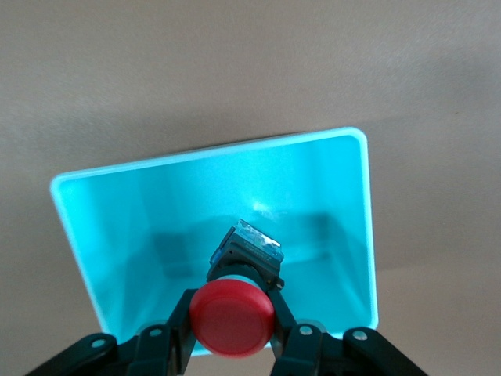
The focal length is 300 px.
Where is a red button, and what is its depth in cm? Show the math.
Position in the image: (232, 313)
Edges: (190, 318), (274, 318)
Apparent size = 274 - 190 = 84 px
Physical size ~ 3.7 cm
Depth = focal length * physical size / apparent size = 300 * 3.7 / 84 = 13.2 cm
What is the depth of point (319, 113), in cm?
19.6
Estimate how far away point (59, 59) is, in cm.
19.0
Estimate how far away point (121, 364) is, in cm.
10.5
